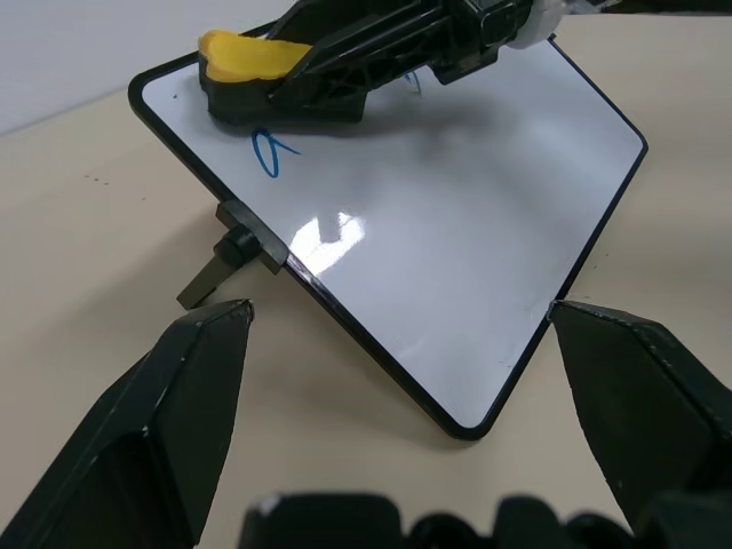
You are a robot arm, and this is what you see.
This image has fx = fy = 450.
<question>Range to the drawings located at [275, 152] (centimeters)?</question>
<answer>18.9 centimeters from the camera.</answer>
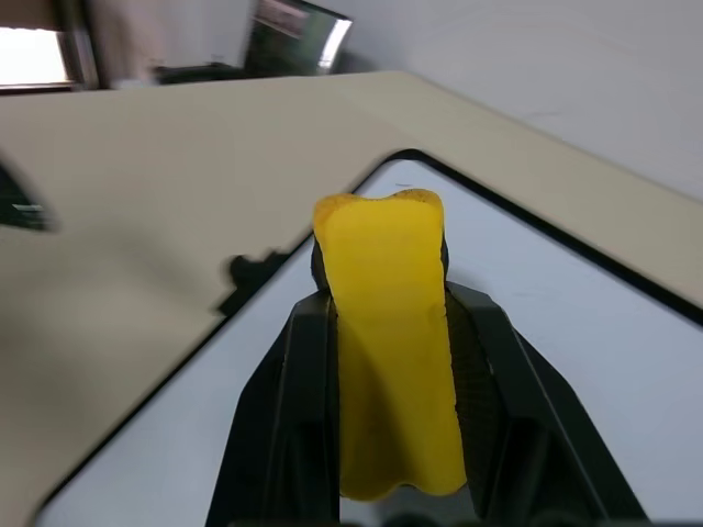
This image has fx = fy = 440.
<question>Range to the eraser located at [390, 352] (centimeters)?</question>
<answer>8.8 centimeters from the camera.</answer>
